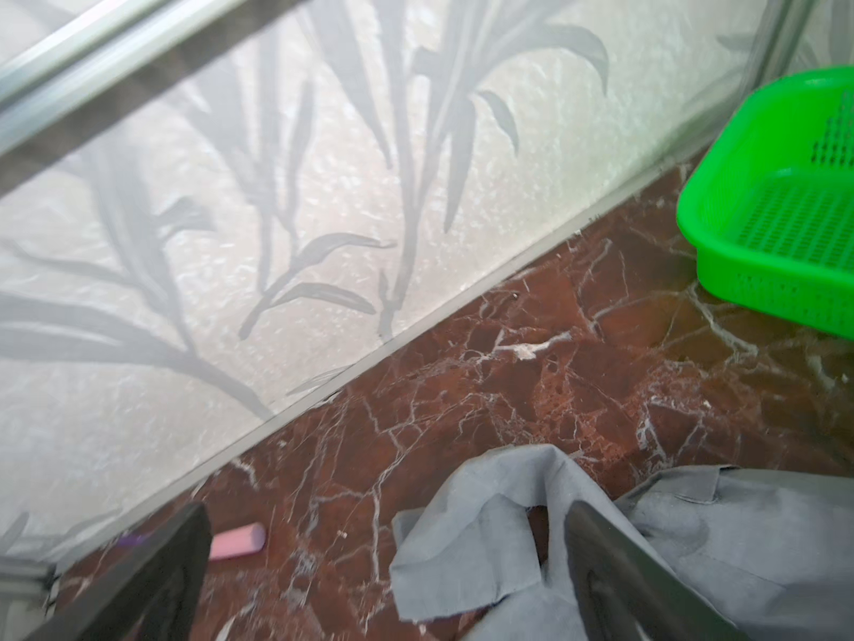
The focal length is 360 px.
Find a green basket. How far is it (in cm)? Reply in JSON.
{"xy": [789, 205], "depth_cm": 40.1}
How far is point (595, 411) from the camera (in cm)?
36.2
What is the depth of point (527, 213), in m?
0.49
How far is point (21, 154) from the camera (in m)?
0.26
